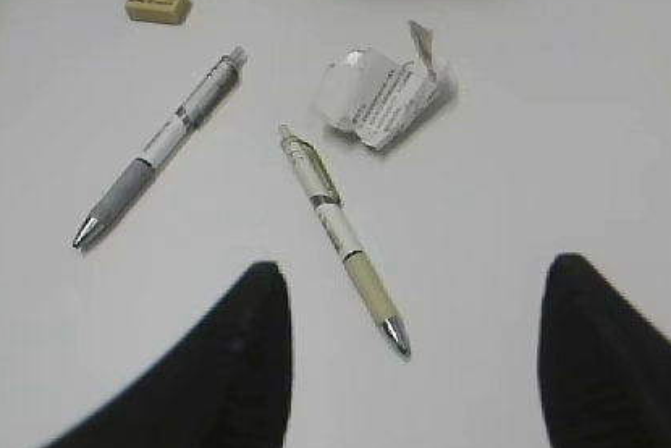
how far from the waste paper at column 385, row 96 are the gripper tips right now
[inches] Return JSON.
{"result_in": 12}
